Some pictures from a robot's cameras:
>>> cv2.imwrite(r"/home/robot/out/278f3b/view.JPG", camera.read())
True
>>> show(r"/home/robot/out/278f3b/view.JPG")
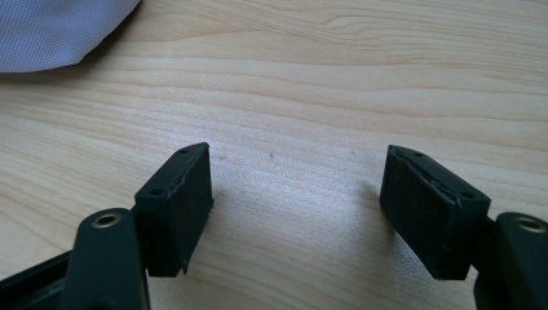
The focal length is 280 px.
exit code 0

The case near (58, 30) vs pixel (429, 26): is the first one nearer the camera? yep
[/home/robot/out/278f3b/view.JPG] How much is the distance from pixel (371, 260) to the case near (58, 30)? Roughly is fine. ~155 millimetres
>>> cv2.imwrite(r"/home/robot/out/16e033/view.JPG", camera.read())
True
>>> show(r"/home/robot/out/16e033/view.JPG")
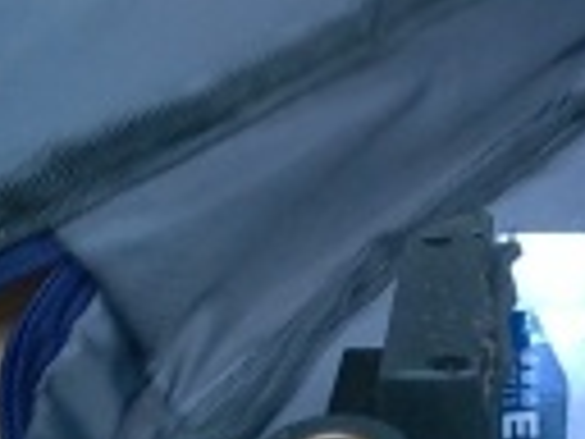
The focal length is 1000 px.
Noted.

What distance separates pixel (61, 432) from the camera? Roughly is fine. ~144 millimetres
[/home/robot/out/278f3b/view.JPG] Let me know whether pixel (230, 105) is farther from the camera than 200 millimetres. nope
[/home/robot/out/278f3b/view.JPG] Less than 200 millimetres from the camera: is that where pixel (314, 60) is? yep
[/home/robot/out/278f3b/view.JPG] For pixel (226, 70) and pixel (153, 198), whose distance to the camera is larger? pixel (226, 70)
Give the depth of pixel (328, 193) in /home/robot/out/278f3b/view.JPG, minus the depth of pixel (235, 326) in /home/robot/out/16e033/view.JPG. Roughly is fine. -66 millimetres
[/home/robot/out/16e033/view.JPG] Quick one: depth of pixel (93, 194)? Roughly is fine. ~153 millimetres
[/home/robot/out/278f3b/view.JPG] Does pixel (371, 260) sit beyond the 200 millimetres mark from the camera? nope
